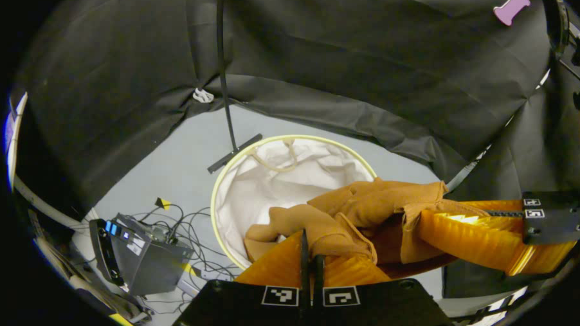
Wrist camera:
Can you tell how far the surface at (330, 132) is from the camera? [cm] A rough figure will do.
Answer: 89 centimeters
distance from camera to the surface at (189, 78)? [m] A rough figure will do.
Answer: 0.88 meters
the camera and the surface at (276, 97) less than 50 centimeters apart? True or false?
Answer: false
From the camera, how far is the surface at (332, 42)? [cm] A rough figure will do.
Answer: 58 centimeters
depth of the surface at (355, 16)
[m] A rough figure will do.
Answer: 0.47 meters
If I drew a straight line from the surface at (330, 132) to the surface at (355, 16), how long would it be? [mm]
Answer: 560 millimeters
